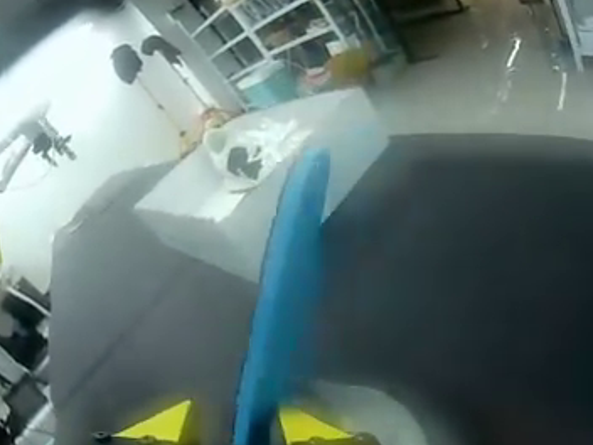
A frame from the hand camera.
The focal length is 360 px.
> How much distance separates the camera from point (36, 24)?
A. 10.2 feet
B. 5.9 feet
A
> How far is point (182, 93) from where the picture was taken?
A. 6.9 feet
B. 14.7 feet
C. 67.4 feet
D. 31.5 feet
B
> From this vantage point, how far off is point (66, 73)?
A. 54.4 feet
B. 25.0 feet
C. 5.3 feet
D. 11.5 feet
D
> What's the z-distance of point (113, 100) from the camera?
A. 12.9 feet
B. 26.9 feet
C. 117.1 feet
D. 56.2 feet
A
